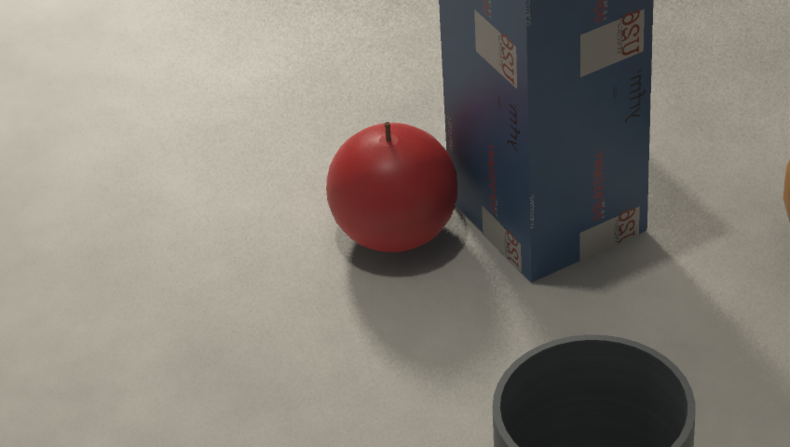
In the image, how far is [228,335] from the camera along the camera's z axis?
1021mm

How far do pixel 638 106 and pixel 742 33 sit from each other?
0.19 metres

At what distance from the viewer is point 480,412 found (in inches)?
38.39

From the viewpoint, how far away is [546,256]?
103.1 cm

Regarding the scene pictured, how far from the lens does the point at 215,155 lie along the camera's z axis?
1.12 meters

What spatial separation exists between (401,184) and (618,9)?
135 millimetres

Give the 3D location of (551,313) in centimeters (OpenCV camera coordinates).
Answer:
(7.3, 4.2, 102.0)

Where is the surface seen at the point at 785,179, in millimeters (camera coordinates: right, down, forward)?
(181, -20, 1013)

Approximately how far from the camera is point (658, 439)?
90.3 centimetres

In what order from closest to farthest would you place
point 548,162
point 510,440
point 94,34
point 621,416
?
1. point 510,440
2. point 621,416
3. point 548,162
4. point 94,34

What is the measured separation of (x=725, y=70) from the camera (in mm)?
1153

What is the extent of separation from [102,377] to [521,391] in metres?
0.22

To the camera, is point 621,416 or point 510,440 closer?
point 510,440

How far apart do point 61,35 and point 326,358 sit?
0.30 m

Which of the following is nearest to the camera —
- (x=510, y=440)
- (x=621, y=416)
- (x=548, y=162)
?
(x=510, y=440)

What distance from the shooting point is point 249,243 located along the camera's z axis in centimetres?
106.9

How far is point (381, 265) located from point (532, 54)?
0.505 feet

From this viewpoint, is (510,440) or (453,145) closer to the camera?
(510,440)

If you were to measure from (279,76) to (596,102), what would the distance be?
0.781 ft

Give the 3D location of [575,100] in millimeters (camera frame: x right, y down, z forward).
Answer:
(81, -55, 980)

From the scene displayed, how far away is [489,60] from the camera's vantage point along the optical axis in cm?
98.3

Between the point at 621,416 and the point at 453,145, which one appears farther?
the point at 453,145

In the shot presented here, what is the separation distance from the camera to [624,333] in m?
1.01
